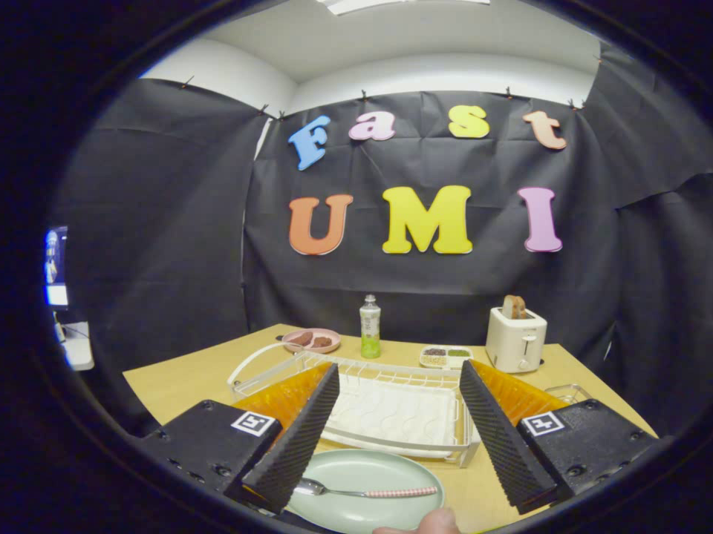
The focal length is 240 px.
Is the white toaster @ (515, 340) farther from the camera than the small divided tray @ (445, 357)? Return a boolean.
False
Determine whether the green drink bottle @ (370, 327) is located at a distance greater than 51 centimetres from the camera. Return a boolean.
True
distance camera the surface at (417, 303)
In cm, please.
I'd estimate 80.7 centimetres.
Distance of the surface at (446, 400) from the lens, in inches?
Looks like 14.5 inches.
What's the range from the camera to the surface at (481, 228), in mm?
It's 739 millimetres away.
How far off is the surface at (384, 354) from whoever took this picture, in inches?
I'd say 26.3 inches.
